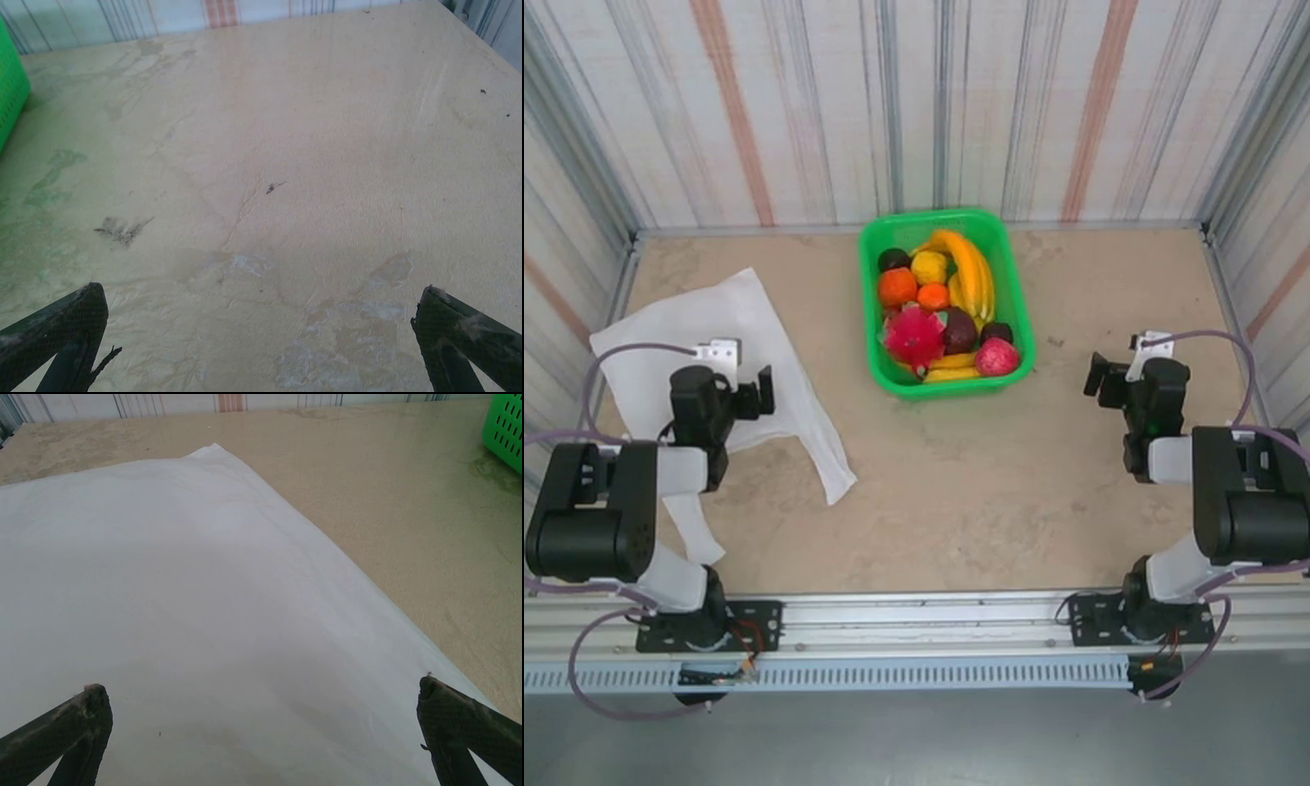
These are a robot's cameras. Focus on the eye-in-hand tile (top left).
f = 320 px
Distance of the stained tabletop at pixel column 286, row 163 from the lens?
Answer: Roughly 22.6 cm
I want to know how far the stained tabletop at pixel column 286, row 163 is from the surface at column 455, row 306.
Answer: Roughly 15.7 cm
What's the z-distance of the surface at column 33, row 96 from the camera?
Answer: Roughly 31.5 cm
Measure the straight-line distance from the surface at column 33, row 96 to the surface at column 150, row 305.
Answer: Roughly 27.1 cm
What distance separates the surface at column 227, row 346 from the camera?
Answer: Roughly 15.3 cm
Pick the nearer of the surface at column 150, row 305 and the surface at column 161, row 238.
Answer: The surface at column 150, row 305
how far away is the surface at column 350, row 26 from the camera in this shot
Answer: Roughly 35.2 cm
